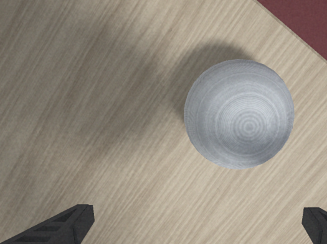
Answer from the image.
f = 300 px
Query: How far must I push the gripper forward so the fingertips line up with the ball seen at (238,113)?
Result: 2.0 cm.
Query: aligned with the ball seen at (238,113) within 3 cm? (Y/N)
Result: N.
